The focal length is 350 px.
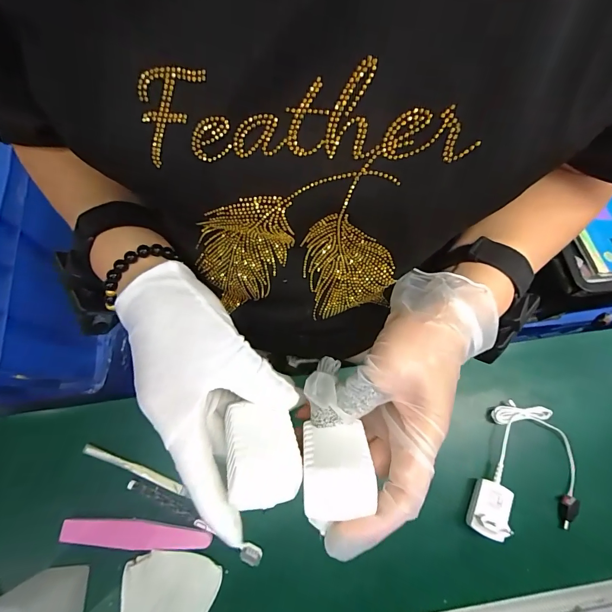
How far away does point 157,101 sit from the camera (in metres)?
0.156

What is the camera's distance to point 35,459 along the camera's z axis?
0.454 meters

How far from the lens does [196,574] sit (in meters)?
0.405

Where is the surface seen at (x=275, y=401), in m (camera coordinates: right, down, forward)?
(-0.019, 0.061, 0.220)

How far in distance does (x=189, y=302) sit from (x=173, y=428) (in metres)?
0.070

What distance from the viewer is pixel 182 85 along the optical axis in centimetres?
15.2

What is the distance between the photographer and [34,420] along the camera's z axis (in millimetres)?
477

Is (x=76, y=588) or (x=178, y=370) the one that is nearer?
(x=178, y=370)

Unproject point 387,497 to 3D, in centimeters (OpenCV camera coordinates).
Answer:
(4.4, 10.3, 18.7)

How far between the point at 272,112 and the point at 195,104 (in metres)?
0.034

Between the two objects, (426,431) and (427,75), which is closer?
(427,75)

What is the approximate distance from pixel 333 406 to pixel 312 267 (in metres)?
0.098

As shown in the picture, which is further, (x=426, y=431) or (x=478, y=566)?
(x=478, y=566)

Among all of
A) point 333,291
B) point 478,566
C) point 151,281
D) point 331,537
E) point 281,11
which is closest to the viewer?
point 281,11

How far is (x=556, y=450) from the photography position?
0.475 metres

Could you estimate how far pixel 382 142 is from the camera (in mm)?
157

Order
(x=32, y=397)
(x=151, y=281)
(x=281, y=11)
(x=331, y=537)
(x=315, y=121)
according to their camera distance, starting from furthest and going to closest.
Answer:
(x=32, y=397) → (x=151, y=281) → (x=331, y=537) → (x=315, y=121) → (x=281, y=11)

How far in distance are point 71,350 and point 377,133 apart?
72.3cm

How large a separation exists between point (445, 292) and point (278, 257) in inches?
4.57

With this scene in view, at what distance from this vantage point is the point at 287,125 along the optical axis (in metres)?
0.160

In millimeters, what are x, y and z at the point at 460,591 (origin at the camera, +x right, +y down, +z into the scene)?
(185, 343, 417)

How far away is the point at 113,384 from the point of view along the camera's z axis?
695 mm

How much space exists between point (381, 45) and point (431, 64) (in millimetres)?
21
